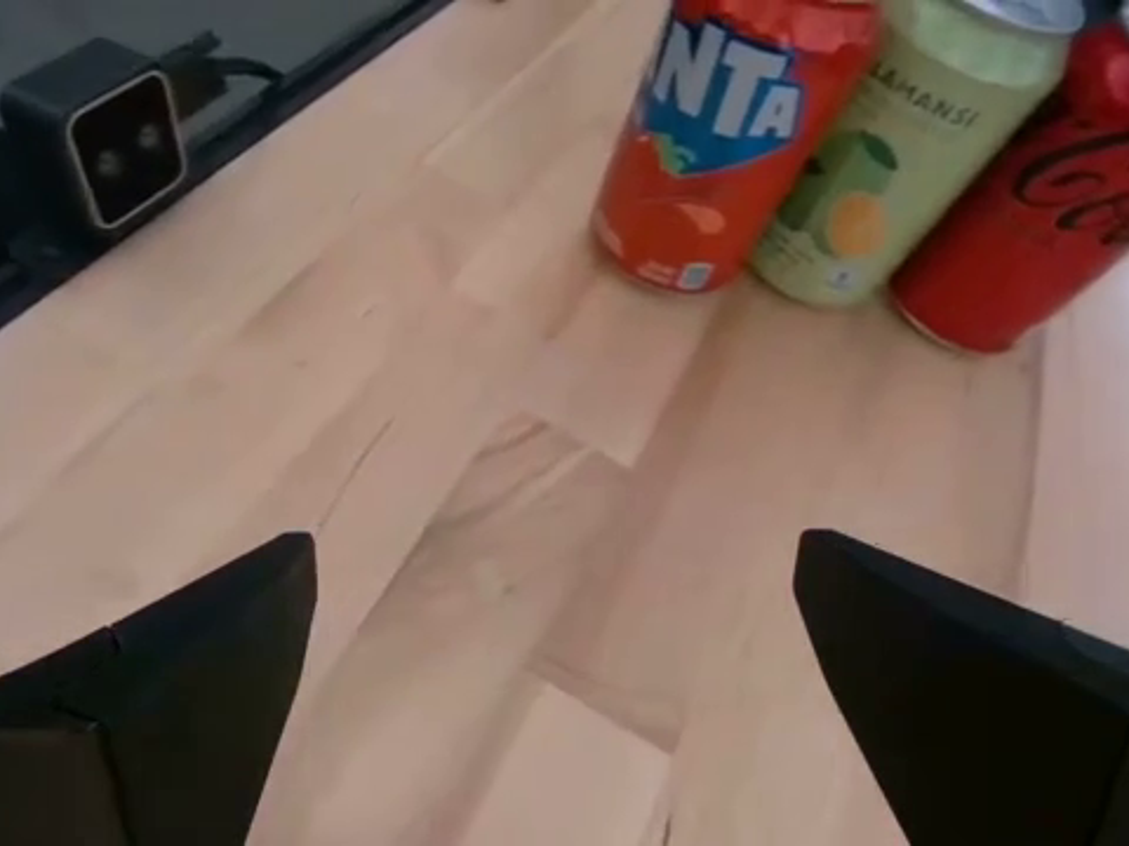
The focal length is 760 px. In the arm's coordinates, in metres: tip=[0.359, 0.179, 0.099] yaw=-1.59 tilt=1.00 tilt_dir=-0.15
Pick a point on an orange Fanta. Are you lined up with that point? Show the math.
Orange Fanta: pixel (758, 69)
Spot straight below the gripper: (447, 745)
Offset right in the picture: about 0.071 m
Offset up in the picture: about 0.170 m
Picture right, in the arm's axes = (cos(yaw), sin(yaw)) = (cos(-1.59), sin(-1.59)) = (-0.019, -1.000)
Picture up, in the arm's axes = (-sin(yaw), cos(yaw)) = (1.000, -0.019)
Move = offset right * picture right + offset up * picture up = 0.071 * (-0.019, -1.000) + 0.170 * (1.000, -0.019) = (0.169, -0.074) m
Goal = tip + move = (0.359, 0.179) + (0.169, -0.074) = (0.528, 0.105) m
Distance to move = sqrt(0.169^2 + (-0.074)^2) = 0.184 m
Lined up (within 0.02 m)? 0.184 >= 0.02, so no
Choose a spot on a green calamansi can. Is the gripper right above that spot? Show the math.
Green calamansi can: pixel (965, 71)
Spot straight below the gripper: (447, 745)
Offset right in the picture: about 0.138 m
Offset up in the picture: about 0.179 m
Picture right, in the arm's axes = (cos(yaw), sin(yaw)) = (cos(-1.59), sin(-1.59)) = (-0.019, -1.000)
Picture up, in the arm's axes = (-sin(yaw), cos(yaw)) = (1.000, -0.019)
Move = offset right * picture right + offset up * picture up = 0.138 * (-0.019, -1.000) + 0.179 * (1.000, -0.019) = (0.176, -0.141) m
Goal = tip + move = (0.359, 0.179) + (0.176, -0.141) = (0.535, 0.038) m
Distance to move = sqrt(0.176^2 + (-0.141)^2) = 0.226 m
Lined up (within 0.02 m)? 0.226 >= 0.02, so no
